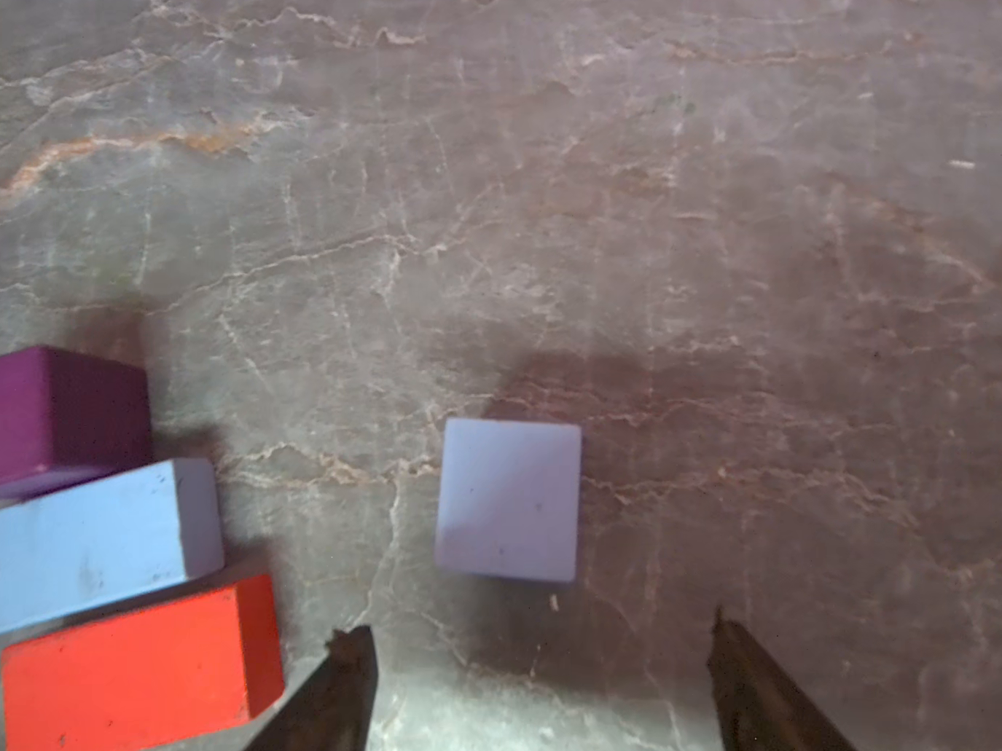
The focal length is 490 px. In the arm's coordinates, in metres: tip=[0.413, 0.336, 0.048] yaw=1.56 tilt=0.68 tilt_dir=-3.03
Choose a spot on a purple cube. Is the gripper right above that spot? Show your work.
Purple cube: at (38, 420)
Going straight down, the gripper lands at: (553, 619)
Error right in the picture ≈ -0.117 m
Error up in the picture ≈ 0.044 m
Picture right, in the arm's axes = (cos(yaw), sin(yaw)) = (cos(1.56), sin(1.56)) = (0.011, 1.000)
Picture up, in the arm's axes = (-sin(yaw), cos(yaw)) = (-1.000, 0.011)
Move = error right · picture right + error up · picture up = -0.117 · (0.011, 1.000) + 0.044 · (-1.000, 0.011) = (-0.045, -0.117) m
New position = tip + move = (0.413, 0.336) + (-0.045, -0.117) = (0.368, 0.219) m
Distance to move = √((-0.045)² + (-0.117)²) = 0.125 m
Lined up (within 0.02 m)? 0.125 ≥ 0.02, so no
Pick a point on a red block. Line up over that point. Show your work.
Red block: at (140, 675)
Going straight down, the gripper lands at: (553, 619)
Error right in the picture ≈ -0.097 m
Error up in the picture ≈ -0.011 m
Picture right, in the arm's axes = (cos(yaw), sin(yaw)) = (cos(1.56), sin(1.56)) = (0.011, 1.000)
Picture up, in the arm's axes = (-sin(yaw), cos(yaw)) = (-1.000, 0.011)
Move = error right · picture right + error up · picture up = -0.097 · (0.011, 1.000) + (-0.011) · (-1.000, 0.011) = (0.010, -0.097) m
New position = tip + move = (0.413, 0.336) + (0.010, -0.097) = (0.423, 0.239) m
Distance to move = √(0.010² + (-0.097)²) = 0.098 m
Already lined up (within 0.02 m)? 0.098 ≥ 0.02, so no
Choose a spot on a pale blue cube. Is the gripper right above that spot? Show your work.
Pale blue cube: at (508, 499)
Going straight down, the gripper lands at: (553, 619)
Error right in the picture ≈ -0.007 m
Error up in the picture ≈ 0.029 m
Picture right, in the arm's axes = (cos(yaw), sin(yaw)) = (cos(1.56), sin(1.56)) = (0.011, 1.000)
Picture up, in the arm's axes = (-sin(yaw), cos(yaw)) = (-1.000, 0.011)
Move = error right · picture right + error up · picture up = -0.007 · (0.011, 1.000) + 0.029 · (-1.000, 0.011) = (-0.029, -0.007) m
New position = tip + move = (0.413, 0.336) + (-0.029, -0.007) = (0.384, 0.329) m
Distance to move = √((-0.029)² + (-0.007)²) = 0.030 m
Lined up (within 0.02 m)? 0.030 ≥ 0.02, so no
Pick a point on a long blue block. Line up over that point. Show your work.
Long blue block: at (83, 546)
Going straight down, the gripper lands at: (553, 619)
Error right in the picture ≈ -0.116 m
Error up in the picture ≈ 0.016 m
Picture right, in the arm's axes = (cos(yaw), sin(yaw)) = (cos(1.56), sin(1.56)) = (0.011, 1.000)
Picture up, in the arm's axes = (-sin(yaw), cos(yaw)) = (-1.000, 0.011)
Move = error right · picture right + error up · picture up = -0.116 · (0.011, 1.000) + 0.016 · (-1.000, 0.011) = (-0.017, -0.116) m
New position = tip + move = (0.413, 0.336) + (-0.017, -0.116) = (0.396, 0.220) m
Distance to move = √((-0.017)² + (-0.116)²) = 0.117 m
Already lined up (within 0.02 m)? 0.117 ≥ 0.02, so no
